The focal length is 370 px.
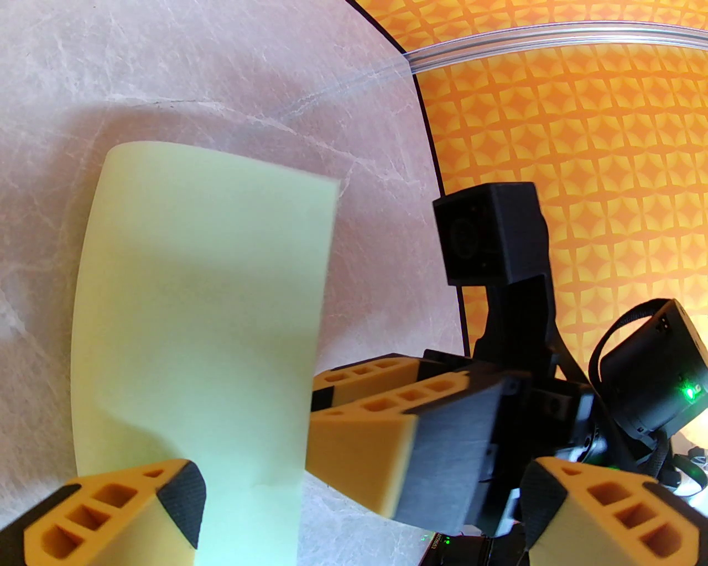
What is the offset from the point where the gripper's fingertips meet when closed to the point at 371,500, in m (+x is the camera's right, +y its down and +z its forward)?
(0.012, 0.021, 0.017)

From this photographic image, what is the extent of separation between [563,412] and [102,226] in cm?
17.1

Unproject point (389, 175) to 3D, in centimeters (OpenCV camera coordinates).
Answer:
(4.0, -12.9, 38.0)

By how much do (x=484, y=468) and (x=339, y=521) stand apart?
0.16m

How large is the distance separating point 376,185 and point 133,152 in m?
0.28

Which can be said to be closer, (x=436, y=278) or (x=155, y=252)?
(x=155, y=252)

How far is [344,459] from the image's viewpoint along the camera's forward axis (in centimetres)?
11.4

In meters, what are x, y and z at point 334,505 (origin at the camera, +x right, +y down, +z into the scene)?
(-0.012, 0.148, 0.232)

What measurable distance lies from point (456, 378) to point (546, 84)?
0.63 m

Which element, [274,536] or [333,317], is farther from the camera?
[333,317]

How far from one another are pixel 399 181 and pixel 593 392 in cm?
33.4

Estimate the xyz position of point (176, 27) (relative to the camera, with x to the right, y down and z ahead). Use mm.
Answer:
(-97, -148, 142)

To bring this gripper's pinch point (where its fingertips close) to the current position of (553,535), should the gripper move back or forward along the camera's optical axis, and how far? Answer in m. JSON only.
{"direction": "back", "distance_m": 0.026}

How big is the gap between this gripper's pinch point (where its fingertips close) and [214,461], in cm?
3.9

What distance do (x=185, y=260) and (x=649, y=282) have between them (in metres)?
0.70

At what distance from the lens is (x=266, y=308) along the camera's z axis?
0.11m

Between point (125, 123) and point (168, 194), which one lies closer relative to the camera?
point (168, 194)

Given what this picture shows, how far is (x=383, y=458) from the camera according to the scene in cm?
10.9

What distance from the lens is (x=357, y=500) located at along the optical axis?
0.361 ft

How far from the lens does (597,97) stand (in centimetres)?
46.5

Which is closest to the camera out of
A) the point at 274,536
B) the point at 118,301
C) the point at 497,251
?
the point at 118,301

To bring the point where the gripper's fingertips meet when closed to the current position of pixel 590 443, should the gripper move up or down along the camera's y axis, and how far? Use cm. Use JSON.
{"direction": "down", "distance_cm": 2.5}

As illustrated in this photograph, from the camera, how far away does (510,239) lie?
0.14m

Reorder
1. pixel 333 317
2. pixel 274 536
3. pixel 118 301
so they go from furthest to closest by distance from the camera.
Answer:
pixel 333 317 → pixel 274 536 → pixel 118 301

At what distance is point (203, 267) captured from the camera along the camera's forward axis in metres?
0.10

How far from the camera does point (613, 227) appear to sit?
508 mm

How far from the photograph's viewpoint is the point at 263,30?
0.21m
